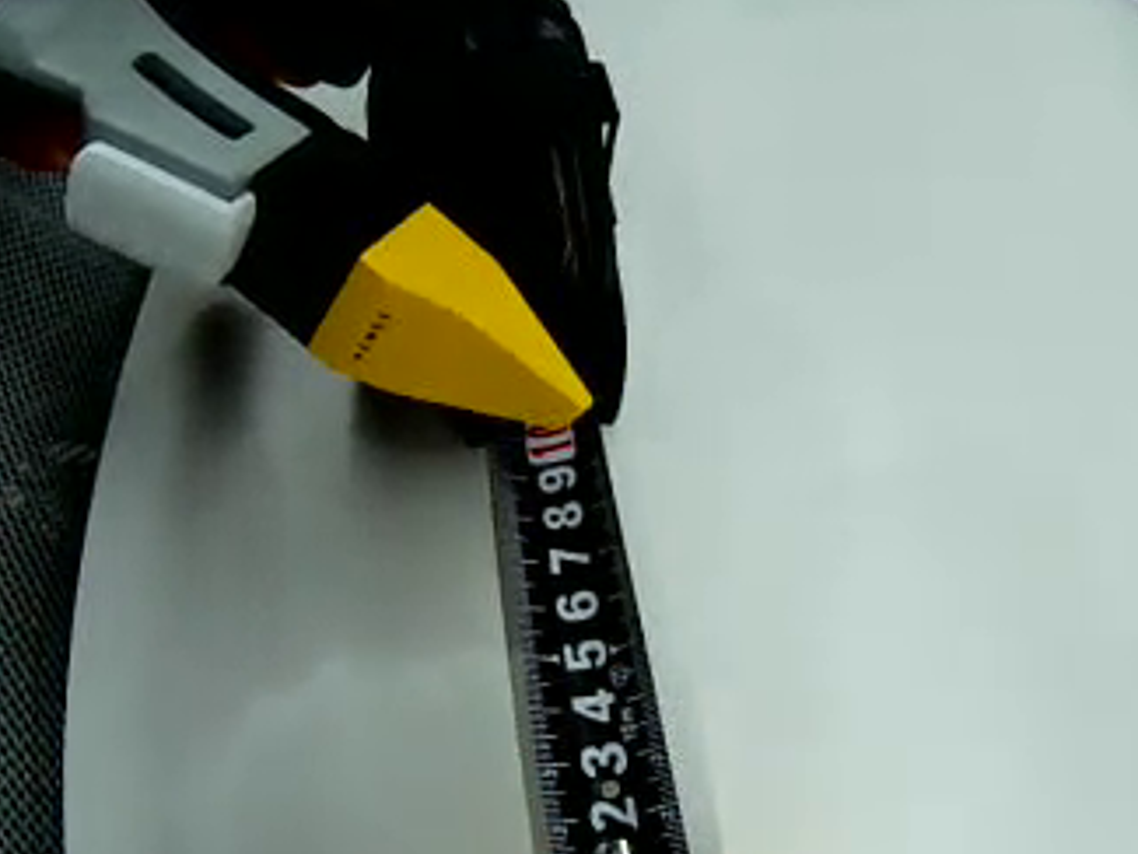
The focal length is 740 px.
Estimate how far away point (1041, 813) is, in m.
0.126
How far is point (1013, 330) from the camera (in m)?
0.178
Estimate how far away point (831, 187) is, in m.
0.204
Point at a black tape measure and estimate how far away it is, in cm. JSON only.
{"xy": [593, 729], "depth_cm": 11.8}
